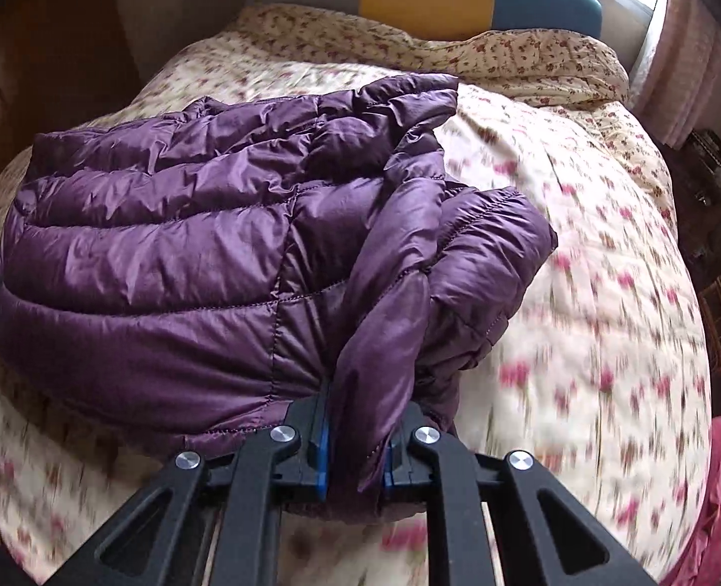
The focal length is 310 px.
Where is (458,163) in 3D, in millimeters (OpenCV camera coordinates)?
(98, -130, 279)

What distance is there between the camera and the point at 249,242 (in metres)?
0.145

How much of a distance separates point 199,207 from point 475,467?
18.5 centimetres

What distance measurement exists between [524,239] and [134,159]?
275 millimetres

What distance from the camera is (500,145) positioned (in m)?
0.289

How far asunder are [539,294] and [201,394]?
23.3 cm

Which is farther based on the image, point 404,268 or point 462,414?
point 462,414

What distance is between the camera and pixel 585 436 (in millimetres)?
158

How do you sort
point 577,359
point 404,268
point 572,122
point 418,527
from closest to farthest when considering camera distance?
point 404,268, point 418,527, point 577,359, point 572,122

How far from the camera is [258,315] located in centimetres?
13.4

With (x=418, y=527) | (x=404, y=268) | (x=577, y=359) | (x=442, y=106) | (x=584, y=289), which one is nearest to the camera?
(x=404, y=268)

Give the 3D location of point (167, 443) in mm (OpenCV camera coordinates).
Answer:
(-94, 74, 116)

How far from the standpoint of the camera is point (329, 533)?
128 millimetres

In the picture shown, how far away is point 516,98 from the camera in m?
0.645

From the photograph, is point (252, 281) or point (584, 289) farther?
point (584, 289)

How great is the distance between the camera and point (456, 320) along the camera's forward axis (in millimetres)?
111

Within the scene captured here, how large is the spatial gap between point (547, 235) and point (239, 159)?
0.186 metres

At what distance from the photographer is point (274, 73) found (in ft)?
1.599

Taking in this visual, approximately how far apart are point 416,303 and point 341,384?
0.035 metres

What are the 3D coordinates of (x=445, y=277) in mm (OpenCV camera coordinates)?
(31, -6, 111)

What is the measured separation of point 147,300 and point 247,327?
0.189 ft

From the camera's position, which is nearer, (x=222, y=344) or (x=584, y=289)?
(x=222, y=344)

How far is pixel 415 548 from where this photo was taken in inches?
4.93
